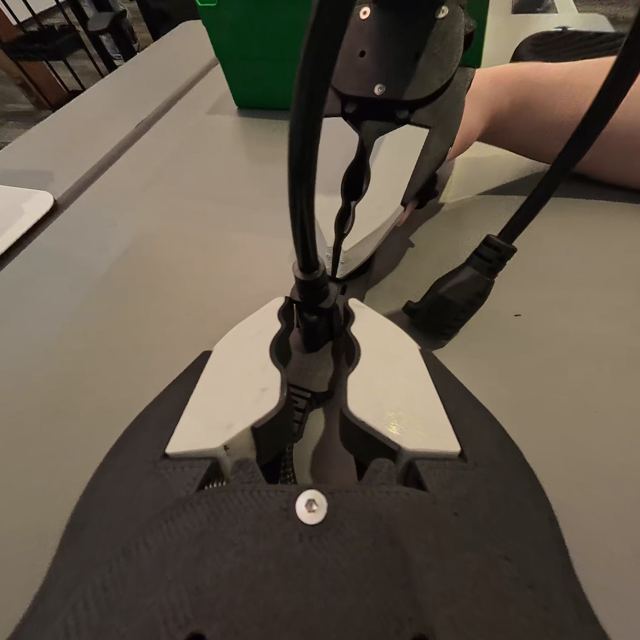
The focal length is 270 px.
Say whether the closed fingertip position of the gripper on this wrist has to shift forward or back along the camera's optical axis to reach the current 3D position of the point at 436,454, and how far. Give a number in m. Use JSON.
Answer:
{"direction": "back", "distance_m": 0.081}

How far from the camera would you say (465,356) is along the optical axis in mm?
172

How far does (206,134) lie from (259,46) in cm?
10.7

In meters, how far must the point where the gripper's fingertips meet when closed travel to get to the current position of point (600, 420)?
0.169

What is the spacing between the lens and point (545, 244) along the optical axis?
213mm

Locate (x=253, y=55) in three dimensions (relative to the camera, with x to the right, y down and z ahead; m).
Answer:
(-0.073, -0.290, 0.295)

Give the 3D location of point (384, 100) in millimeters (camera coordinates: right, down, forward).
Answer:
(35, -120, 147)

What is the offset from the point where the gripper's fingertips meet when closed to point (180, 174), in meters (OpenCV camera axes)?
(-0.151, -0.149, 0.147)

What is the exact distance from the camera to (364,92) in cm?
14.8

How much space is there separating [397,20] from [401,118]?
0.156 feet

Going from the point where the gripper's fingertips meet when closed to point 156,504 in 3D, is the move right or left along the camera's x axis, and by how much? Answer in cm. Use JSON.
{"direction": "left", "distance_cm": 3.2}

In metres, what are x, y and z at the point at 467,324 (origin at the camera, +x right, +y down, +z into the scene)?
(0.101, 0.003, 0.184)

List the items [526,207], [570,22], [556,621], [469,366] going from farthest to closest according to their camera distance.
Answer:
[570,22], [469,366], [526,207], [556,621]

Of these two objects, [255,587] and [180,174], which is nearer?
[255,587]

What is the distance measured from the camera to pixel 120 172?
30.1cm

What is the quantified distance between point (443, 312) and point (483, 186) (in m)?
0.170

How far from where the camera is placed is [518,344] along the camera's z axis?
174 mm

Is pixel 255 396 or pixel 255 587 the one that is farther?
pixel 255 396

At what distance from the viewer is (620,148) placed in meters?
0.209

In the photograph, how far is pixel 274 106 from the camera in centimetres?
34.1

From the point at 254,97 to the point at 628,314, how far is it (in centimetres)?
42.9

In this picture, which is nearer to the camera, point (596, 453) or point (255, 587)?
point (255, 587)

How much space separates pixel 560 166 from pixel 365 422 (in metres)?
0.134

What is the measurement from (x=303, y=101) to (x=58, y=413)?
0.224 meters

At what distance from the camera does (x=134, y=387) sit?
0.578 ft

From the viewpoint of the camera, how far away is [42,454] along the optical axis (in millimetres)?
159

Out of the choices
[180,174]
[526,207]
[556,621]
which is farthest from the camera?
[180,174]
